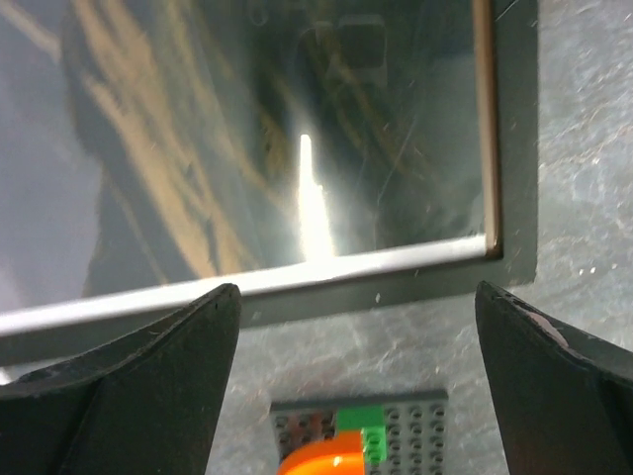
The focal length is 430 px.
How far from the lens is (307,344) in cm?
28.8

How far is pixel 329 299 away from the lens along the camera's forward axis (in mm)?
256

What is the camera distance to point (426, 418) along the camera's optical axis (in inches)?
11.74

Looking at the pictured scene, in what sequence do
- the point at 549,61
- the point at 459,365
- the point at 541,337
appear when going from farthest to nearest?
the point at 459,365 → the point at 549,61 → the point at 541,337

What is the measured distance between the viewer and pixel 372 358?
290 millimetres

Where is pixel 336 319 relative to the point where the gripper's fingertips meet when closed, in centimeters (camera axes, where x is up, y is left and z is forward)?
(-3.4, 0.0, 12.9)

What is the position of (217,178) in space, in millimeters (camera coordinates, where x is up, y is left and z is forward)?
(32, 54, 242)

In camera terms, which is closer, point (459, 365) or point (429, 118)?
point (429, 118)

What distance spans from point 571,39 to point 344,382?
0.815ft

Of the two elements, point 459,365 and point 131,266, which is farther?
point 459,365

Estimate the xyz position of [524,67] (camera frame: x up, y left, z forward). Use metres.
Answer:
(0.082, -0.100, 0.195)

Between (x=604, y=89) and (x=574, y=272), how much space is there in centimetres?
11.1

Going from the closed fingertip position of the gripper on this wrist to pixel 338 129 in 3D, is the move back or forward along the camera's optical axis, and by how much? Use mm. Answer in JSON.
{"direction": "forward", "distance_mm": 74}

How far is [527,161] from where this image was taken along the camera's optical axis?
21.4cm

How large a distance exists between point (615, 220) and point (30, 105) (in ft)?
1.08

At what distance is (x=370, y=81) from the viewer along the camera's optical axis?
21.1 centimetres

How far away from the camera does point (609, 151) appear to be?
222mm

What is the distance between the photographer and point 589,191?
9.13 inches

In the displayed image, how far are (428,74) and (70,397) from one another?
0.20 m

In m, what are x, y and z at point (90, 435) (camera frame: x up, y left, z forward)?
(-0.031, 0.035, 0.071)

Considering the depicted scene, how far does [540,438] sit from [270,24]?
198 millimetres

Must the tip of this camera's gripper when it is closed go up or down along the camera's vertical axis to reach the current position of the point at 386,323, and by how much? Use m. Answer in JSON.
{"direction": "down", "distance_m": 0.037}

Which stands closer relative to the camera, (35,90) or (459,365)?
(35,90)

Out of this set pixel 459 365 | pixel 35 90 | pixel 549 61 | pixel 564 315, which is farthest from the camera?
pixel 459 365

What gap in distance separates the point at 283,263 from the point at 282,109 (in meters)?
0.09

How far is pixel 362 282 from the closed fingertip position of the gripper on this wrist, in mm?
103

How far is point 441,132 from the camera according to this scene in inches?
8.63
